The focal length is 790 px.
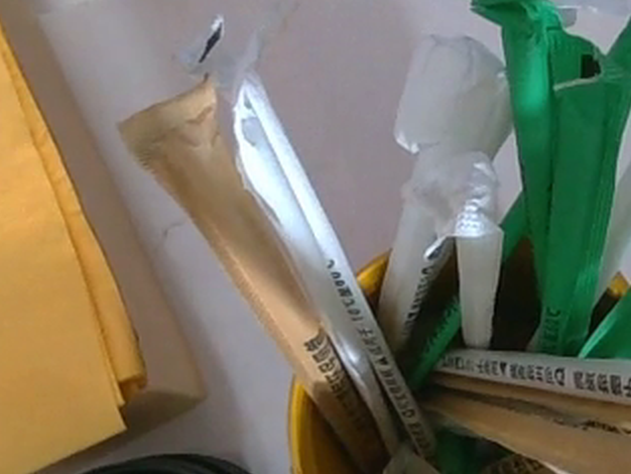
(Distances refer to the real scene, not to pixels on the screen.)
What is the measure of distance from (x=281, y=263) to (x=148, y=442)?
18.8 cm

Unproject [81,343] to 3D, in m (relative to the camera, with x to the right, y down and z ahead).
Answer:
(-0.079, 0.037, 0.276)

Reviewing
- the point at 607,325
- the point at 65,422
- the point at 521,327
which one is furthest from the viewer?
the point at 65,422

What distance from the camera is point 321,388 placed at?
0.652ft

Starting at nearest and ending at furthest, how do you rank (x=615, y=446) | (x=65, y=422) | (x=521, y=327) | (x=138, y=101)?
(x=615, y=446), (x=521, y=327), (x=65, y=422), (x=138, y=101)

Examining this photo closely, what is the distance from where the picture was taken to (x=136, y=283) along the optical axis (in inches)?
12.07

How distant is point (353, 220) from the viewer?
328 millimetres

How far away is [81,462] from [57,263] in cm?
8.6

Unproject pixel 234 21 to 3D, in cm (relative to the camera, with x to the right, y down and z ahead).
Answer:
(-3.5, -9.5, 36.4)

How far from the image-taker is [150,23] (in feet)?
1.22

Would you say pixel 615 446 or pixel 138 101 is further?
pixel 138 101

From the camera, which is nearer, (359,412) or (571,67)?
(571,67)

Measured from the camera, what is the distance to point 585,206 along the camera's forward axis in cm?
14.2

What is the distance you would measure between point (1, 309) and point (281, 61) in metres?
0.15

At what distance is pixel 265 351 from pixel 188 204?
7.82 inches

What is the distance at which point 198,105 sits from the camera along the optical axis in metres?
0.12

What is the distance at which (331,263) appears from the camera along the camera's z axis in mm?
174

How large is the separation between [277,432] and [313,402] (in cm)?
11.5

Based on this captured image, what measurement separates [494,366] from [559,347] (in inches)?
0.62

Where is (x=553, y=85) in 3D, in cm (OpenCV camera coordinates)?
(3.8, -2.4, 12.7)

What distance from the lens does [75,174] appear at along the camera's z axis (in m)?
0.31

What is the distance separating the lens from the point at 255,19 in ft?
1.19

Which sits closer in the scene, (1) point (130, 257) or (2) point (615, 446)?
(2) point (615, 446)
